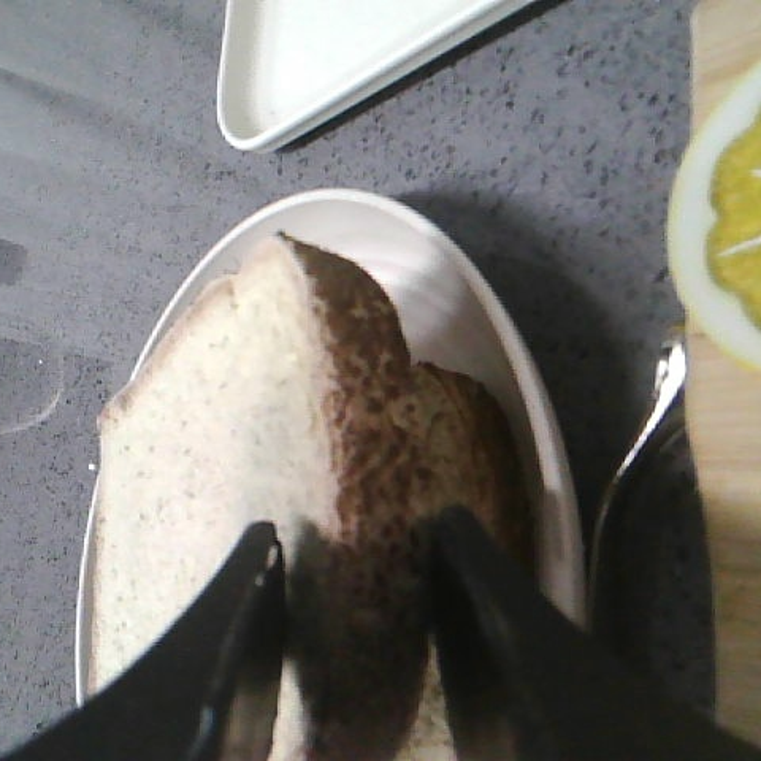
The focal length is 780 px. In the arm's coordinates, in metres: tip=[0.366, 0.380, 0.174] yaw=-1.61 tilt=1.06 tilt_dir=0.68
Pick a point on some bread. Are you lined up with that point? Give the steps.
Bread: at (282, 408)
Spot straight below the gripper: (564, 589)
Gap right in the image ≈ -0.002 m
Gap up in the image ≈ 0.024 m
Image right, in the arm's axes = (cos(yaw), sin(yaw)) = (cos(-1.61), sin(-1.61)) = (-0.039, -0.999)
Image up, in the arm's axes = (-sin(yaw), cos(yaw)) = (0.999, -0.039)
Move = gap right * image right + gap up * image up = -0.002 * (-0.039, -0.999) + 0.024 * (0.999, -0.039) = (0.024, 0.001) m
Target = tip + move = (0.366, 0.380) + (0.024, 0.001) = (0.390, 0.381) m
Length of the move = sqrt(0.024^2 + 0.001^2) = 0.024 m
Lined up (within 0.02 m)? 0.024 >= 0.02, so no
